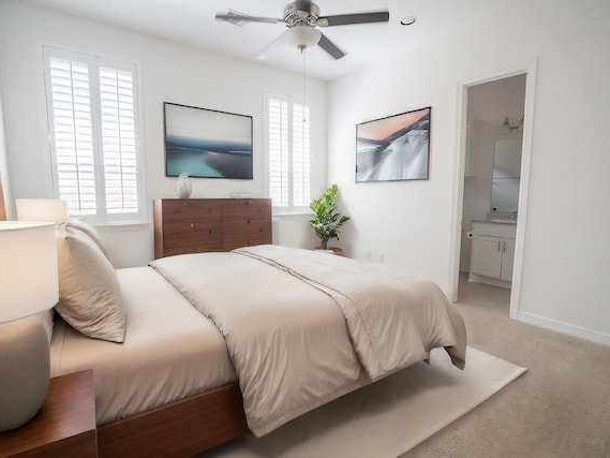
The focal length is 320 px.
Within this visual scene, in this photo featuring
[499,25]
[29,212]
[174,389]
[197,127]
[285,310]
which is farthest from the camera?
[197,127]

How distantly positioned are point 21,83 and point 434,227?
14.5ft

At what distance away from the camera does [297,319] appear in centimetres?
147

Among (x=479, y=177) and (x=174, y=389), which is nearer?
(x=174, y=389)

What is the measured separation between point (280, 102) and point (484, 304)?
145 inches

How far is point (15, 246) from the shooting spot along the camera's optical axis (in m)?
0.75

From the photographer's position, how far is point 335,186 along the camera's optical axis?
4.85 metres

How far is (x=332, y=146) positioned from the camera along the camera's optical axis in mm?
5043

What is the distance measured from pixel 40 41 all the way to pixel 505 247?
5515mm

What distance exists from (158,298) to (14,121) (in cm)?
259

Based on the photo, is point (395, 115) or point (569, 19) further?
point (395, 115)

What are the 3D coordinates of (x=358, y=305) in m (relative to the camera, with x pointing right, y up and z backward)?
(0.27, -0.39, -1.63)

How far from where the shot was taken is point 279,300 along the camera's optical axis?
1.56 metres

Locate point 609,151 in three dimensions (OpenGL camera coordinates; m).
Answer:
(2.38, 0.60, -2.51)

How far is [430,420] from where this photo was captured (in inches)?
66.7

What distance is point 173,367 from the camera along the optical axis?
122 centimetres

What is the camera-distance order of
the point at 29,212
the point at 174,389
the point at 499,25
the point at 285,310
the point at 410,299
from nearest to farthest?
the point at 174,389 < the point at 285,310 < the point at 410,299 < the point at 29,212 < the point at 499,25

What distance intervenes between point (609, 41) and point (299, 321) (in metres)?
3.20

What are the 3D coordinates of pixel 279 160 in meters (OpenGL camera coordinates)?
(-0.38, 1.00, -4.63)

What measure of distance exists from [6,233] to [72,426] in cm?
53

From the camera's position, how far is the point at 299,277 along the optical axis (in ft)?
6.68

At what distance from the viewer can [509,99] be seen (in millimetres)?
4503

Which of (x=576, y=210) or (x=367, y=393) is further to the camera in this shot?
(x=576, y=210)
